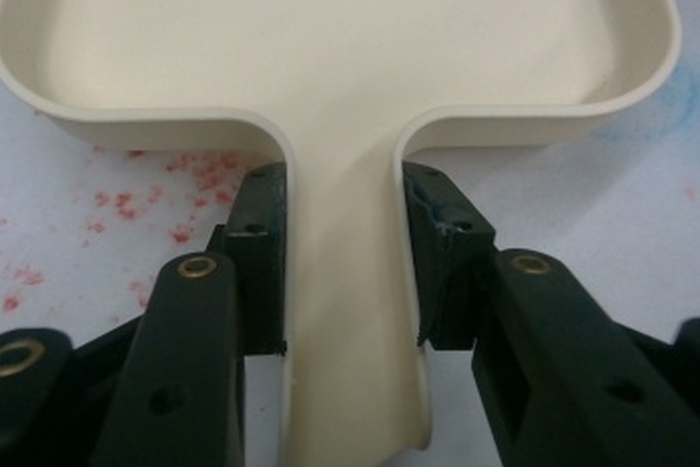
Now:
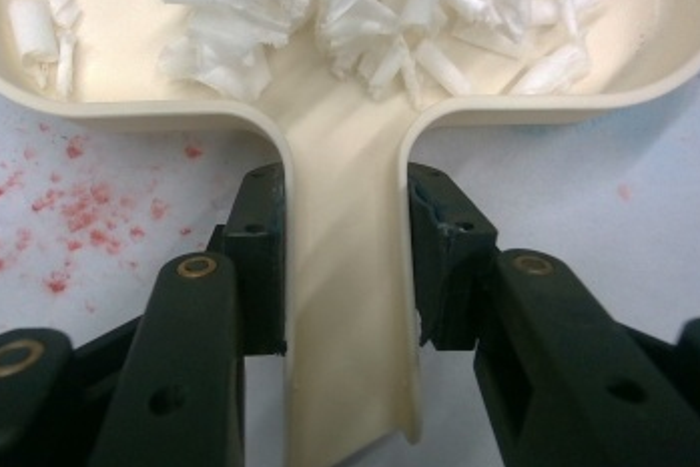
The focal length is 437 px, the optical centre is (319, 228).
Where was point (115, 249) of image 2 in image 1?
hidden
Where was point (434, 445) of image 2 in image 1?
hidden
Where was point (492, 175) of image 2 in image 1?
[572, 170]
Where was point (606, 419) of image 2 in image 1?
on the gripper
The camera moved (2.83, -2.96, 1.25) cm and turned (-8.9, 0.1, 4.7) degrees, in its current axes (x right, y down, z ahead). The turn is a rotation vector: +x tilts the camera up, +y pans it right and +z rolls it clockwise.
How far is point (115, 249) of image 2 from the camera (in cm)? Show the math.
Same point in image 1: hidden, so can't triangulate
Depth by eye ≈ 11.6 cm
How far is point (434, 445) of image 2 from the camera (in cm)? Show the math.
Same point in image 1: hidden, so can't triangulate
Depth by eye ≈ 10.9 cm
